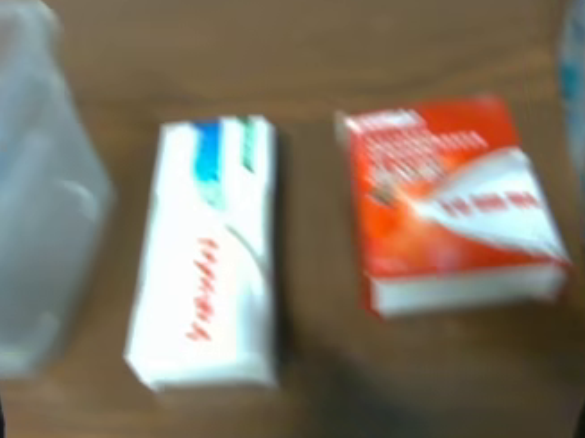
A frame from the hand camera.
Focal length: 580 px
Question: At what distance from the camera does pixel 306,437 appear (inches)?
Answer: 8.0 in

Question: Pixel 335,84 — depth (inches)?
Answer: 12.6 in

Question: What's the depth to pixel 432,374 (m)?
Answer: 0.212 m

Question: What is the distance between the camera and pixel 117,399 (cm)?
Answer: 22.3 cm

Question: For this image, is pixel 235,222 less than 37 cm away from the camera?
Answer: yes

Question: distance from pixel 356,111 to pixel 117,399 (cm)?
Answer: 18.0 cm

